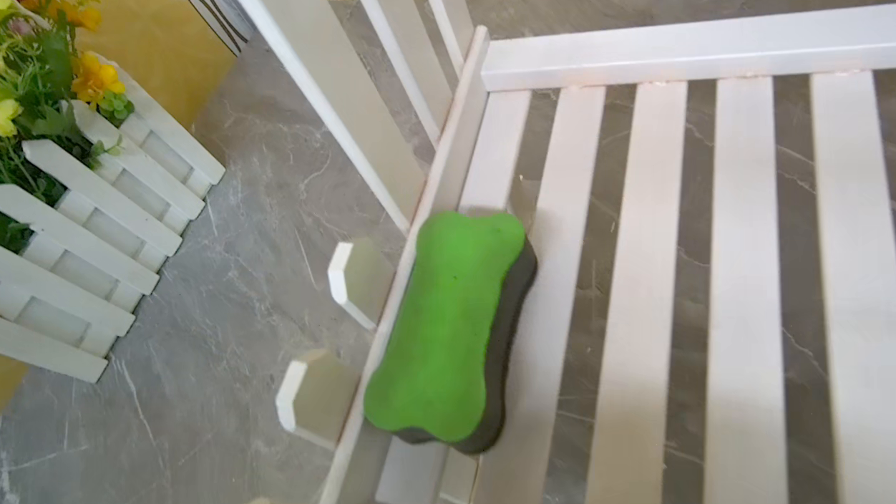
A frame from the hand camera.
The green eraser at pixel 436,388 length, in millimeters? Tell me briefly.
Tip to tip, the green eraser at pixel 436,388 measures about 69 mm.

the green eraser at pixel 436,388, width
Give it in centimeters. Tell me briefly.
The green eraser at pixel 436,388 measures 3.6 cm across.

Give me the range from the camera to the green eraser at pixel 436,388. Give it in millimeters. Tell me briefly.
From the viewpoint of this photo, the green eraser at pixel 436,388 is 136 mm away.

